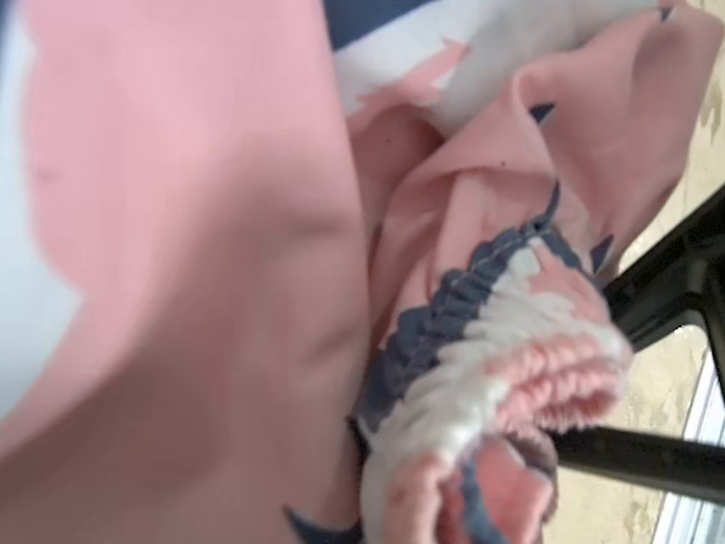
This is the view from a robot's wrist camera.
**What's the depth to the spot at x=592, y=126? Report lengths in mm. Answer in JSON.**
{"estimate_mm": 118}

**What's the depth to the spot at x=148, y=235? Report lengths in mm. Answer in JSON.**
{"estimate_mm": 84}

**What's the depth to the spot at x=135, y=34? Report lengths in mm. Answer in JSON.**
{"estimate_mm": 83}

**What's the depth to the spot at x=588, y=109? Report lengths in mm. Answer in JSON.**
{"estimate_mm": 116}

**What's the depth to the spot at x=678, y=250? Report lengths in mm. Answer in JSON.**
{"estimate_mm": 120}

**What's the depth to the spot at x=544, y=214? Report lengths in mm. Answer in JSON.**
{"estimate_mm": 111}

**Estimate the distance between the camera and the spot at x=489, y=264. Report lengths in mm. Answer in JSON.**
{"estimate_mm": 104}

